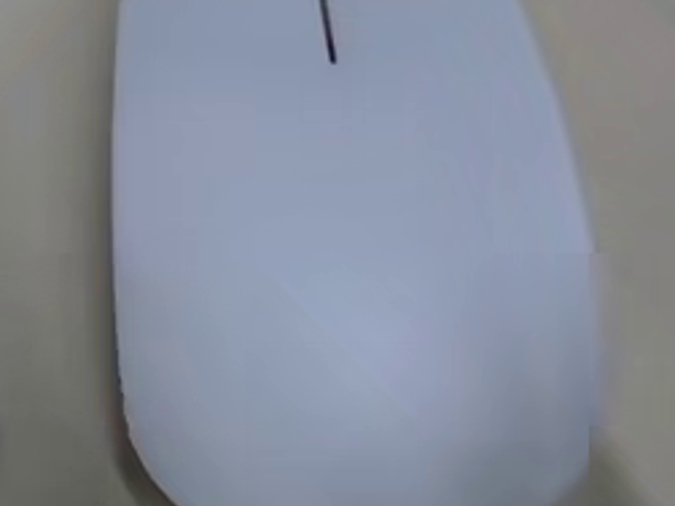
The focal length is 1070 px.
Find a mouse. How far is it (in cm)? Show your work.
Position in the image: (337, 227)
Edges: (110, 234), (586, 218)
Size in the image = sqrt((586 - 110)**2 + (234 - 218)**2) = 476 px
Real size ~ 5.4 cm
Distance = focal length * real size / size in the image = 1070 * 5.4 / 476 = 12.1 cm
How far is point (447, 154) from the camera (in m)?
0.127
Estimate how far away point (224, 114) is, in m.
0.132
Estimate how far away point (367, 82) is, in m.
0.135
